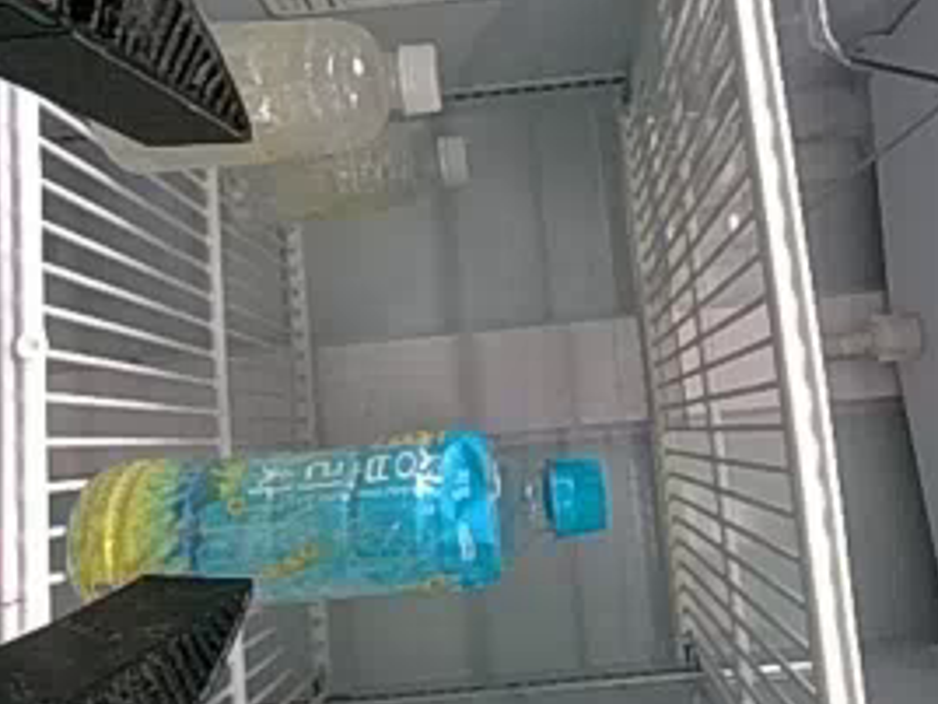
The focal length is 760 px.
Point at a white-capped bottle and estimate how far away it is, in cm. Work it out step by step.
Position in the image: (351, 183)
Edge pixels: (247, 209), (465, 144)
Span in pixels = √((465 - 247)² + (209 - 144)²) = 227 px
True span ≈ 14.5 cm
Depth = focal length × true span / span in pixels = 760 × 14.5 / 227 = 48.5 cm
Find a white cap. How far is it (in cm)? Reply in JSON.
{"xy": [414, 54], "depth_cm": 35.0}
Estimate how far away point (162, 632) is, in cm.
14.6
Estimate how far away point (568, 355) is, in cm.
60.9
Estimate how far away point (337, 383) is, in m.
0.612
